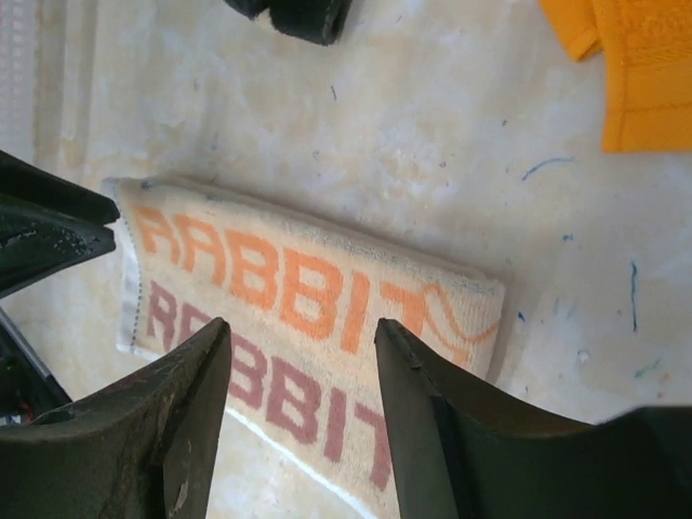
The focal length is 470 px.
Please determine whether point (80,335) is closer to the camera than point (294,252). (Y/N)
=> N
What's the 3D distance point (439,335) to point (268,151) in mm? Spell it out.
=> One hundred thirty-six millimetres
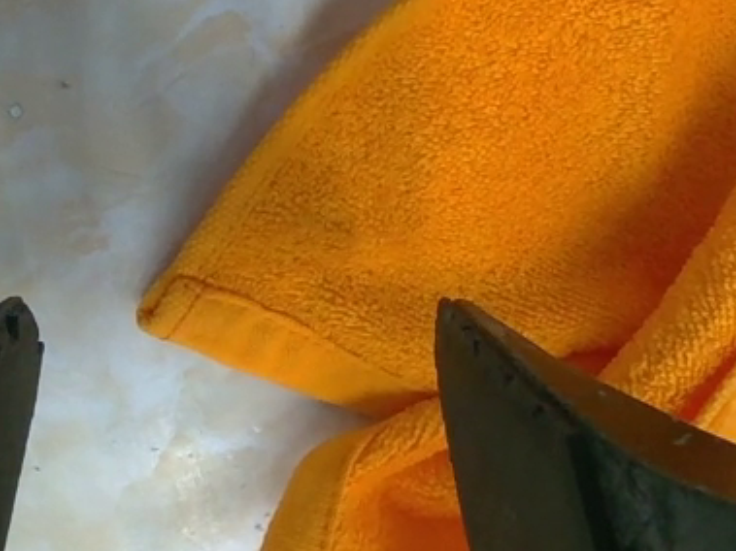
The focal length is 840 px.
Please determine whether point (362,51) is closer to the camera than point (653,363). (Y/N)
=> Y
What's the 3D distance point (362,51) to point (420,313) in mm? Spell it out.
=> Fifty-nine millimetres
